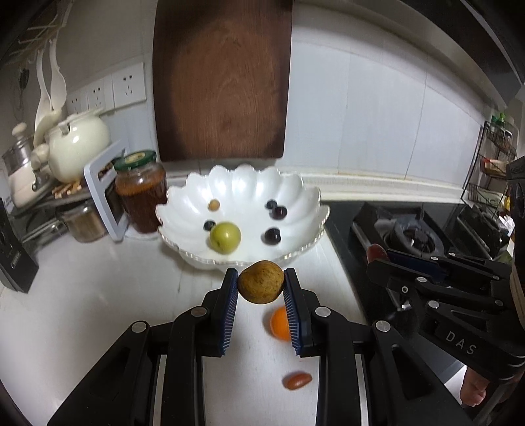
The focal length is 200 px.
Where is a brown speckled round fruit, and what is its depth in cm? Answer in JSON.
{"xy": [261, 286], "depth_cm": 10.5}
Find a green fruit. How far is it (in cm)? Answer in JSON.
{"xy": [225, 237], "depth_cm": 29.2}
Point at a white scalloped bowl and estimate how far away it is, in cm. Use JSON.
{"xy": [184, 203], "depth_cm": 37.1}
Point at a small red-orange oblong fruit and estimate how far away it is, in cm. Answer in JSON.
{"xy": [297, 380], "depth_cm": 16.3}
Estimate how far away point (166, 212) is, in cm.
31.8
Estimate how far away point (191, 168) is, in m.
0.448
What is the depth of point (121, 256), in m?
0.308
